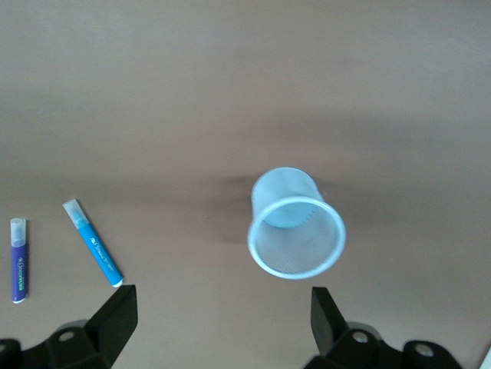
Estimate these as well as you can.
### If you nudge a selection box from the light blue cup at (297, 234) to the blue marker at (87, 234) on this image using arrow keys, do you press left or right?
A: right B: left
B

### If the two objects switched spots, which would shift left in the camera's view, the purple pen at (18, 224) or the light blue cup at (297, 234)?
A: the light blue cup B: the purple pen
A

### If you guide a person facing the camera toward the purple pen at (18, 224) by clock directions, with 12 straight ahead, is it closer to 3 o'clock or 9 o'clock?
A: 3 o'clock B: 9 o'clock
A

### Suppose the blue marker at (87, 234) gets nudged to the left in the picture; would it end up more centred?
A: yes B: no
B

